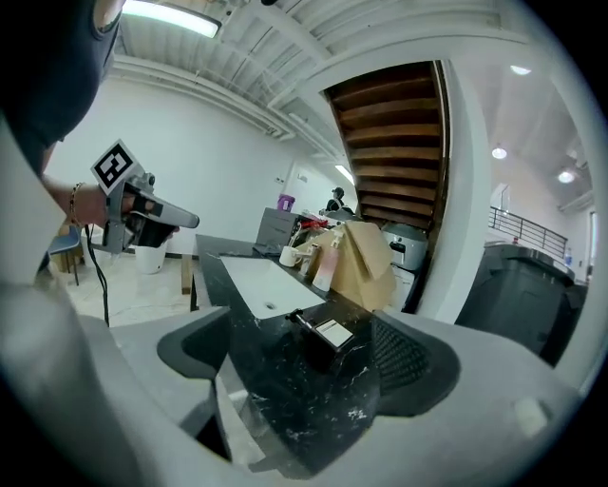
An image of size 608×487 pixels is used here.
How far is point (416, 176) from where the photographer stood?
1423 millimetres

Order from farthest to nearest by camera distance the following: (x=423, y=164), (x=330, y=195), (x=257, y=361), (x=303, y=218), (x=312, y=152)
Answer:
(x=330, y=195), (x=312, y=152), (x=423, y=164), (x=303, y=218), (x=257, y=361)

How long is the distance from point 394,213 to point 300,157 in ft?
7.21

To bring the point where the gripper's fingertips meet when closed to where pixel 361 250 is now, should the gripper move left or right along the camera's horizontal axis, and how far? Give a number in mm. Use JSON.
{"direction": "right", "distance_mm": 234}

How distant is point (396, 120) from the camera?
1.14 metres

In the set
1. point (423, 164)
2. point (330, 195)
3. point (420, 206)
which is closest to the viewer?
point (423, 164)

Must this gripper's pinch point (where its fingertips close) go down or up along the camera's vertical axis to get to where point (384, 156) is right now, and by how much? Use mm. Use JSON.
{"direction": "up", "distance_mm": 1130}

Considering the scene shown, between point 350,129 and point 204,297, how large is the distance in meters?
2.31

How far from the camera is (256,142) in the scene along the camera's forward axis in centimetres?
223.6

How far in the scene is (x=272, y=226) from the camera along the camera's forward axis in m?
1.27

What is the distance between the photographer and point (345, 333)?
0.25 m

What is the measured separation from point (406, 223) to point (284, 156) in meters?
2.55

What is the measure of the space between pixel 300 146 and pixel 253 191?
1.45 metres

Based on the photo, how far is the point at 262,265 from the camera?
66.4 centimetres

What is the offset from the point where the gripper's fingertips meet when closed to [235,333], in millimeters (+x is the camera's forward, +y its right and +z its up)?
(133, -124, -129)

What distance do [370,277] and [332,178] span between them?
3.48 metres

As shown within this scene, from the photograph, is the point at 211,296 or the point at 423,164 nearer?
the point at 211,296

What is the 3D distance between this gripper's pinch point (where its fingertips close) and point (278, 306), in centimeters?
32.2

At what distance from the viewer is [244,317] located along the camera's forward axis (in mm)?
296

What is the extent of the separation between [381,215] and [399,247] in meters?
1.27

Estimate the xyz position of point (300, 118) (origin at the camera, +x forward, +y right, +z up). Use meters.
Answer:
(1.792, -0.014, 1.867)

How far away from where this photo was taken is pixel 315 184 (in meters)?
3.29

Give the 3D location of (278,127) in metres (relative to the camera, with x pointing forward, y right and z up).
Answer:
(2.111, -0.397, 1.978)

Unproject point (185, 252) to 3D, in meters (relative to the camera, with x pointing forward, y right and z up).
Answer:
(1.952, -1.875, -0.183)

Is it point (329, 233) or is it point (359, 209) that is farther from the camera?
point (359, 209)

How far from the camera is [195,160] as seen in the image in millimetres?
1730

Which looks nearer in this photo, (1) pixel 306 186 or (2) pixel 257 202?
(2) pixel 257 202
